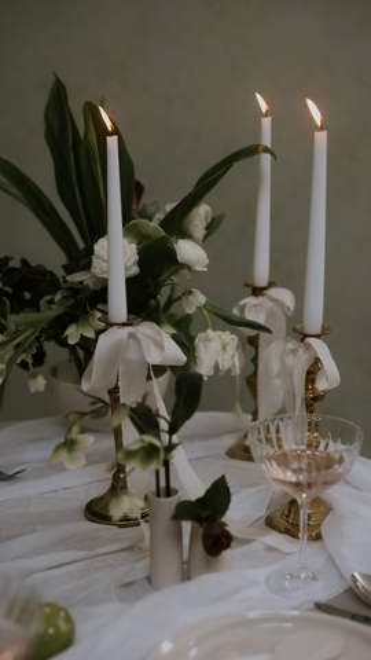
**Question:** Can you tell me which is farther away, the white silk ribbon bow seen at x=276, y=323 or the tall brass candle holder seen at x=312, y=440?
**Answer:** the white silk ribbon bow

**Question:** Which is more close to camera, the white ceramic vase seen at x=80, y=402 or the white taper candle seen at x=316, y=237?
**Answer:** the white taper candle

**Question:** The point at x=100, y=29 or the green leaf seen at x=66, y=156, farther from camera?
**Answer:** the point at x=100, y=29

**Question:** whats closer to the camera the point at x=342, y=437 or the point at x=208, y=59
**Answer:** the point at x=342, y=437

